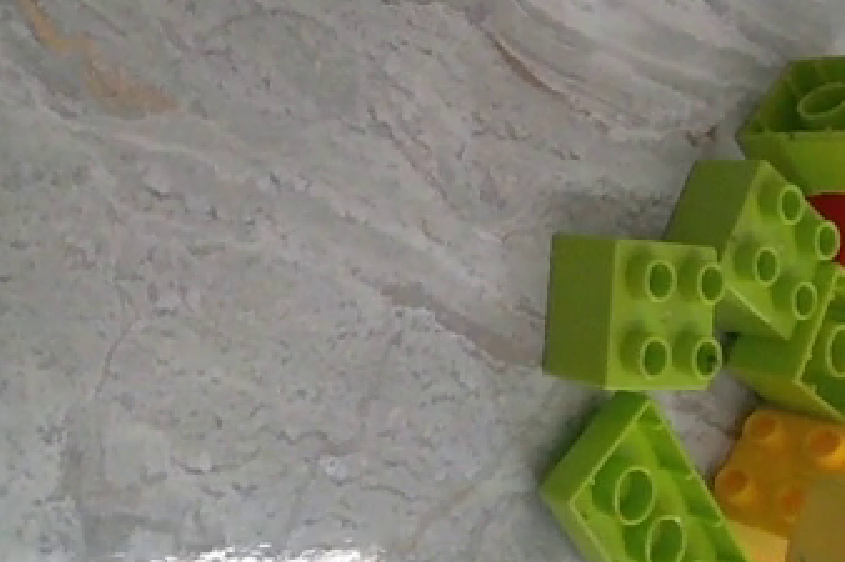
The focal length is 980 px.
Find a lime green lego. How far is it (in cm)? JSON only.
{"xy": [628, 495], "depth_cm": 22.0}
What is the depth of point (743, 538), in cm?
23.6
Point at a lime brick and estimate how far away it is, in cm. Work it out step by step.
Position in the image: (633, 303)
Endpoints: (549, 308), (714, 321)
Span in pixels = √((714 − 549)² + (321 − 308)²) = 166 px
Physical span ≈ 3.6 cm
Distance from the camera = focal length × physical span ÷ span in pixels = 980 × 3.6 ÷ 166 = 21.3 cm
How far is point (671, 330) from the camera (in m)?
0.210
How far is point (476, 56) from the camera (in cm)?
21.0
